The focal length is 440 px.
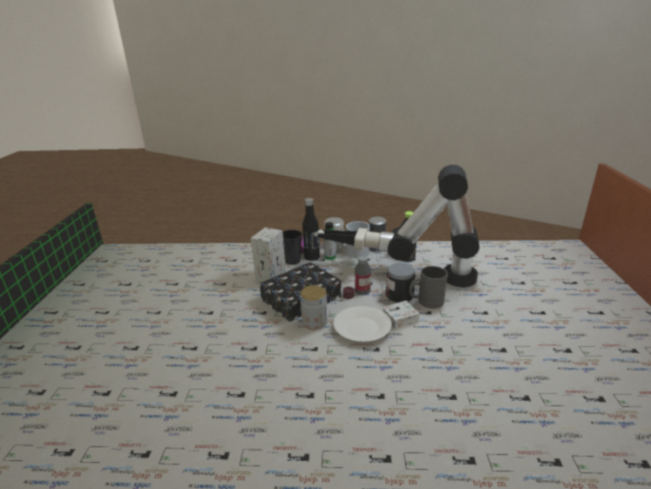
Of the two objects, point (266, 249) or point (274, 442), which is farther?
point (266, 249)

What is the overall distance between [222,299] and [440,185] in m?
0.768

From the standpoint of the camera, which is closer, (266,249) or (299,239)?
(266,249)

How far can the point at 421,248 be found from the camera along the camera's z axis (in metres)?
1.691

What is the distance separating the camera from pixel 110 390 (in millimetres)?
1072

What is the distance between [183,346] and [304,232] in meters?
0.589

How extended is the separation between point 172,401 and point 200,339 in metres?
0.228

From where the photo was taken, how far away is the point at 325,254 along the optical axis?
5.344ft

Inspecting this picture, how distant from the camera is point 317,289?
4.105 ft

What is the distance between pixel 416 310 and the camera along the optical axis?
128.3cm

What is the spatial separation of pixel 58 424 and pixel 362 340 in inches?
29.50

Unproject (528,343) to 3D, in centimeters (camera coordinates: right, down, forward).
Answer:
(54.6, 26.8, 118.7)

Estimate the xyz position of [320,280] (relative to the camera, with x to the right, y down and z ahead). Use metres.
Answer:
(-0.016, 0.113, 1.385)

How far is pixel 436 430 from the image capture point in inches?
37.23

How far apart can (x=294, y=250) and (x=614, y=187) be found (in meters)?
1.108

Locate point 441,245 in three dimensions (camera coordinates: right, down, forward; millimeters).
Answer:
(450, 4, 1712)

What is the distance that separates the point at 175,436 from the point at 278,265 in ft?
2.161

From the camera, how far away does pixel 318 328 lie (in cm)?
125.8

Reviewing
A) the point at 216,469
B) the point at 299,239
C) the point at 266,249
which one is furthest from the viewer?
the point at 299,239

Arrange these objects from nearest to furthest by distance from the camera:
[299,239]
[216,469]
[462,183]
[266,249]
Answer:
1. [216,469]
2. [462,183]
3. [266,249]
4. [299,239]

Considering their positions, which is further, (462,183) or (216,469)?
(462,183)

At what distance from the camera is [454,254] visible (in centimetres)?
143.3

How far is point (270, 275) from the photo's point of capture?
4.769 ft
